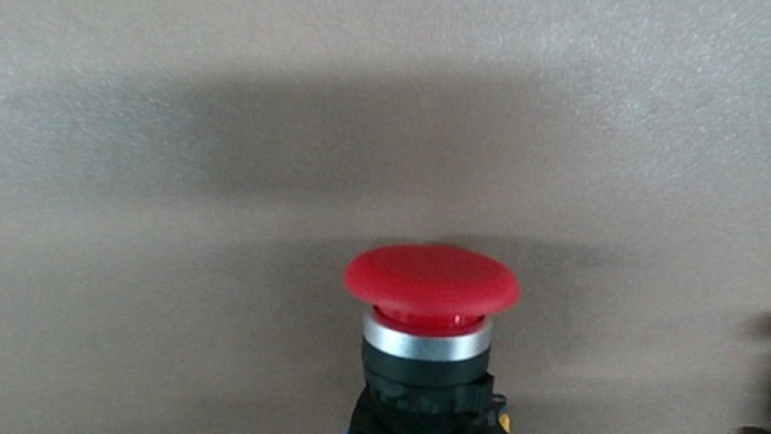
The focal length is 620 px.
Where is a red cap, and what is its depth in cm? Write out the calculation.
Location: (434, 290)
Edges: (348, 290), (519, 290)
Size in pixels = 519 - 348 = 171 px
True size: about 3.8 cm
Depth = focal length * true size / size in pixels = 620 * 3.8 / 171 = 13.8 cm
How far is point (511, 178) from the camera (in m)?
0.156
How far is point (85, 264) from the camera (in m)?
0.170
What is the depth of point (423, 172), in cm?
15.7
